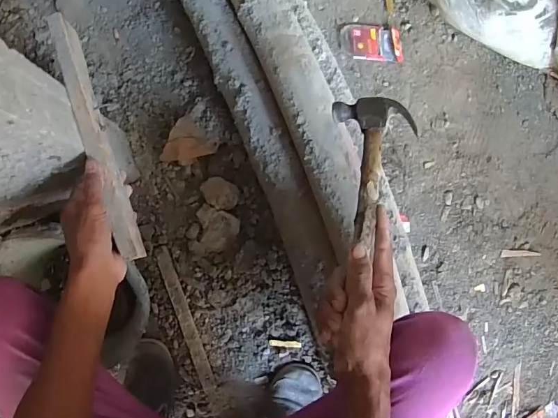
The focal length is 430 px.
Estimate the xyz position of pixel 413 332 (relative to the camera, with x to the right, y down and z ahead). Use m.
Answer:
(0.141, 0.124, 0.410)

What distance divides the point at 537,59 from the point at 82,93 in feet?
2.960

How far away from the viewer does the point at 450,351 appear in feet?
1.279

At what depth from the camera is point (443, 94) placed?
2.715ft

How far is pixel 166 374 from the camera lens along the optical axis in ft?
2.270

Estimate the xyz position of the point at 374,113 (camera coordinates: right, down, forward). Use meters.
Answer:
(0.108, -0.101, 0.457)

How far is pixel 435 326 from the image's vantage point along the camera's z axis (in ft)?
1.330

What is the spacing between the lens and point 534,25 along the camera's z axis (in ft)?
2.341

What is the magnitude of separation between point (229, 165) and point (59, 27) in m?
0.384

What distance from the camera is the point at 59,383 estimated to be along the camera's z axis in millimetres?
344

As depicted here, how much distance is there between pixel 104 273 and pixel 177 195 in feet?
1.142

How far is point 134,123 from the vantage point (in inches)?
29.23

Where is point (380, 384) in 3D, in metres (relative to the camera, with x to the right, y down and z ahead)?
(0.104, 0.166, 0.380)

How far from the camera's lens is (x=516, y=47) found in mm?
769

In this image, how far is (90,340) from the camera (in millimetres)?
384
